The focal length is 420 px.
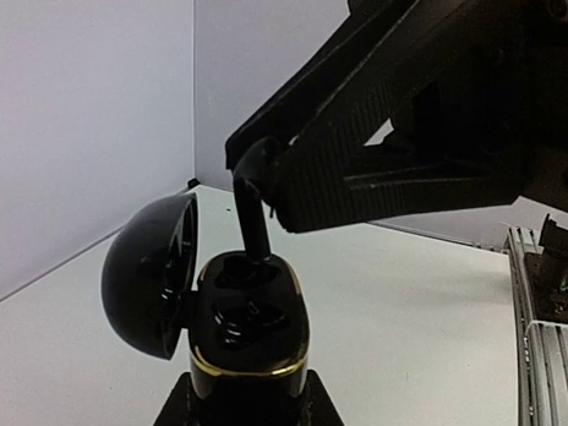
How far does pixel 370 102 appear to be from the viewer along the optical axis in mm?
86

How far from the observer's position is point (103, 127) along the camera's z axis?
687 mm

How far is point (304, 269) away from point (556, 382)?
428 millimetres

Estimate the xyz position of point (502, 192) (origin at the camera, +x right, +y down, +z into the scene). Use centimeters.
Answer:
(6.2, -0.5, 10.7)

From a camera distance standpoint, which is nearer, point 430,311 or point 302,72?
point 302,72

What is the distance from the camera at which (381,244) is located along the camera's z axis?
77.4 cm

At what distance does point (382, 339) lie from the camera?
53.7 cm

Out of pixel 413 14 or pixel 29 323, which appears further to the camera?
pixel 29 323

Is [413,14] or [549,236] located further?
[549,236]

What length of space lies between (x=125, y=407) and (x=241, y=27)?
0.746 metres

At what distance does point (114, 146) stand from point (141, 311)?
2.368ft

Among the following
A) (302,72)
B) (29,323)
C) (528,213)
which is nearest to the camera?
(302,72)

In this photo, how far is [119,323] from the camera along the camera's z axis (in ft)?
0.271

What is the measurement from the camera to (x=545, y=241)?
56.1cm

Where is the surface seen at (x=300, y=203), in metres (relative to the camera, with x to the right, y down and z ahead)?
(0.003, -0.002, 0.088)

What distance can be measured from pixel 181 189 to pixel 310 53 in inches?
17.43

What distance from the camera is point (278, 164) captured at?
0.284ft

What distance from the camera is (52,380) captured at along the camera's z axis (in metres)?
0.418

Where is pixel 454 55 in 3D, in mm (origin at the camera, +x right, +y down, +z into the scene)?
(40, -35, 85)

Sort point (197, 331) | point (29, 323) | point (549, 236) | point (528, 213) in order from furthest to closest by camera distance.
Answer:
point (528, 213) > point (549, 236) > point (29, 323) > point (197, 331)

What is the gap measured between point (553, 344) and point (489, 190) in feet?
1.798

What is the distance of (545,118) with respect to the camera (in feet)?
0.327

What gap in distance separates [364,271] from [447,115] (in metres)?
0.598
